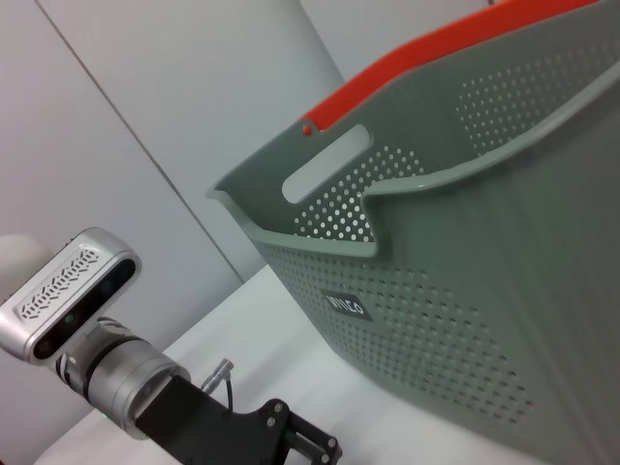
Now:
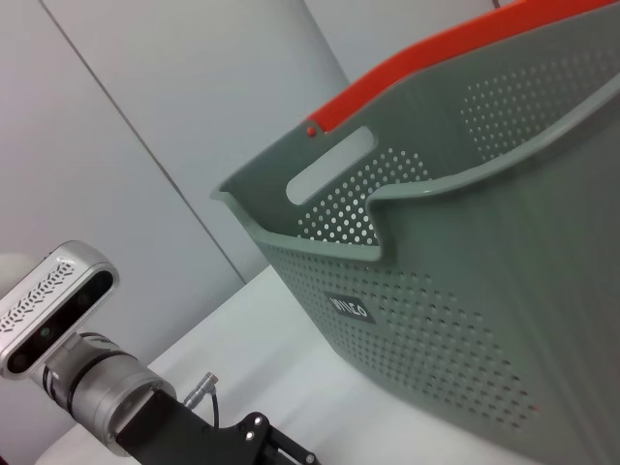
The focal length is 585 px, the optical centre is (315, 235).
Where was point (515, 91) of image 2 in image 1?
[510, 88]
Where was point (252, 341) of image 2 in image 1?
[249, 340]
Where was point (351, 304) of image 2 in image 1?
[347, 302]
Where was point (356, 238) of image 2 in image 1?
[353, 236]
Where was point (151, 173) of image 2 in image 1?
[147, 174]
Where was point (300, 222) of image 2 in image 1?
[297, 220]
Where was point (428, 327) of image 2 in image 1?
[425, 324]
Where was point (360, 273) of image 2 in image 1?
[357, 270]
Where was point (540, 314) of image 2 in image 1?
[536, 308]
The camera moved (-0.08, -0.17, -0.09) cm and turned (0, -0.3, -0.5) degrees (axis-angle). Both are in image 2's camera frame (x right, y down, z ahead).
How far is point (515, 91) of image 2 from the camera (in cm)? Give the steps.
Match in image 1: (510, 88)
Lens distortion: small
Without the rotation = (510, 88) rotated by (0, 0.3, 0.5) degrees = (515, 89)
Disparity in y = 89 - 91 = -2 px, too small to triangulate
Depth: about 49.6 cm
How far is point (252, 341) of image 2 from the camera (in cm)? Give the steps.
Match in image 1: (249, 340)
Lens distortion: small
Without the rotation = (249, 340) rotated by (0, 0.3, 0.5) degrees = (251, 339)
Disparity in y = 339 - 341 = -2 px, too small to triangulate
Depth: about 69.4 cm
